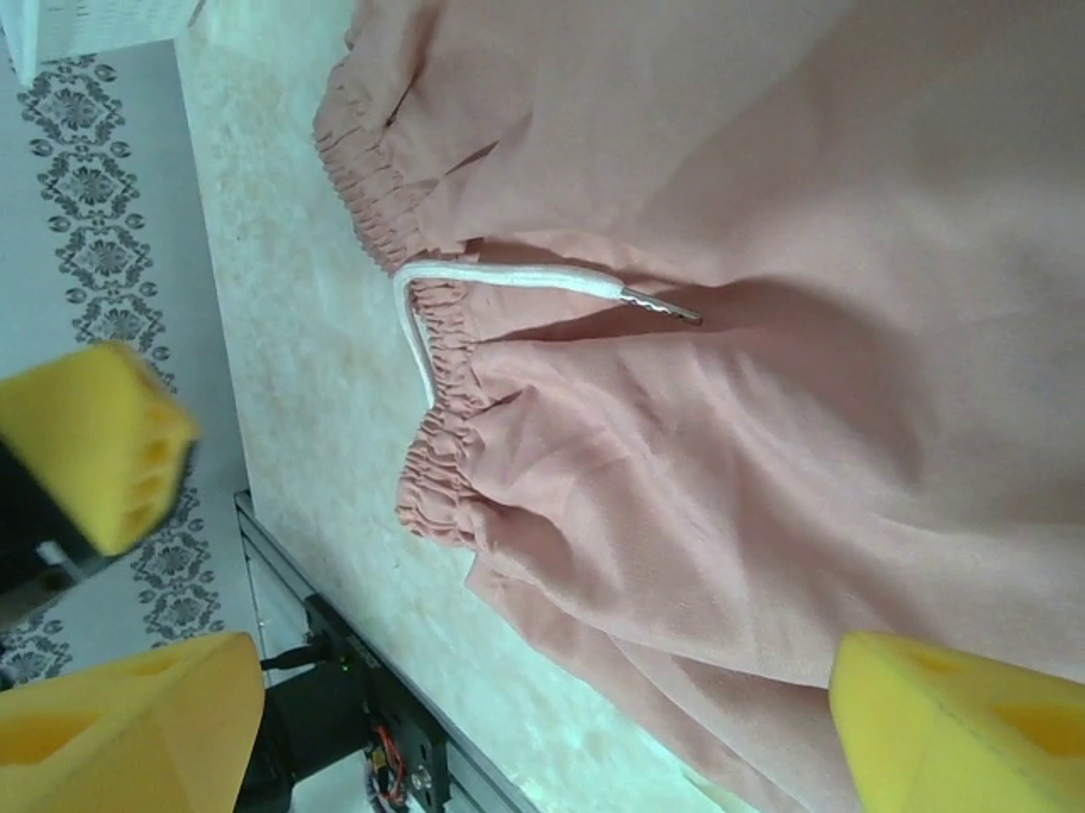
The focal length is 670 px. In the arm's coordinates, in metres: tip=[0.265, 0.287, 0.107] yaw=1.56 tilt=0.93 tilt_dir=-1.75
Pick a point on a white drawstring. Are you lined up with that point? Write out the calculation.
White drawstring: at (594, 283)
Going straight down, the gripper lands at: (822, 521)
Error right in the image ≈ -0.062 m
Error up in the image ≈ 0.042 m
Image right, in the arm's axes = (cos(yaw), sin(yaw)) = (cos(1.56), sin(1.56)) = (0.011, 1.000)
Image up, in the arm's axes = (-sin(yaw), cos(yaw)) = (-1.000, 0.011)
Move = error right · image right + error up · image up = -0.062 · (0.011, 1.000) + 0.042 · (-1.000, 0.011) = (-0.043, -0.062) m
Goal = tip + move = (0.265, 0.287) + (-0.043, -0.062) = (0.222, 0.225) m
Distance to move = √((-0.043)² + (-0.062)²) = 0.075 m
Lined up (within 0.02 m)? 0.075 ≥ 0.02, so no
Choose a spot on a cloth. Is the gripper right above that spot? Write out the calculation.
Cloth: at (845, 178)
Going straight down, the gripper lands at: (822, 521)
Error right in the image ≈ -0.011 m, ignoring height (the point only appears right of the landing spot because of the viewpoint)
Error up in the image ≈ 0.066 m
Image right, in the arm's axes = (cos(yaw), sin(yaw)) = (cos(1.56), sin(1.56)) = (0.011, 1.000)
Image up, in the arm's axes = (-sin(yaw), cos(yaw)) = (-1.000, 0.011)
Move = error right · image right + error up · image up = -0.011 · (0.011, 1.000) + 0.066 · (-1.000, 0.011) = (-0.066, -0.010) m
Goal = tip + move = (0.265, 0.287) + (-0.066, -0.010) = (0.199, 0.277) m
Distance to move = √((-0.066)² + (-0.010)²) = 0.067 m
Lined up (within 0.02 m)? 0.067 ≥ 0.02, so no
